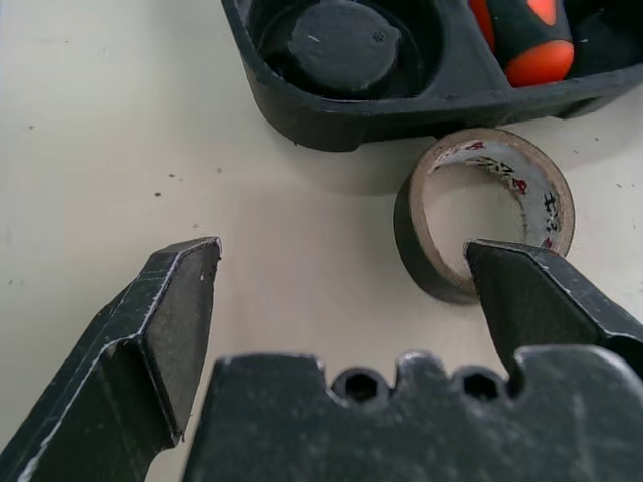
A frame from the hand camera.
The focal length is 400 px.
Prompt: What's the depth to the small dark tape roll near [489, 212]? Round it. Answer in a sentence.
Response: It's roughly 0.13 meters from the lens.

Prompt: Please report how much more distance separates the camera from the surface at [534, 96] than from the surface at [587, 297]. Round it. Tell me briefly.
Response: Looks like 0.04 meters.

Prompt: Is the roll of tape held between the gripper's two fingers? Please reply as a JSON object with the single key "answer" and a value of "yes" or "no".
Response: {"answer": "no"}

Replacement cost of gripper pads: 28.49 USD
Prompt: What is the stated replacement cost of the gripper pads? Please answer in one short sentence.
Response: The stated replacement cost of the gripper pads is 28.49 USD.

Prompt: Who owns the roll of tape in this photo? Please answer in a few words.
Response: The photo cannot show that.

Prompt: camera to the surface at [99, 14] distance pls
Round it. Answer in a sentence.
Response: That's 0.14 meters.

Prompt: Camera distance of the surface at [415, 232]? Round it. Tell me briefly.
Response: Looks like 0.11 meters.

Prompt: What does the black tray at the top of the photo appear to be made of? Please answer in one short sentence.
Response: The black tray appears to be made of plastic.

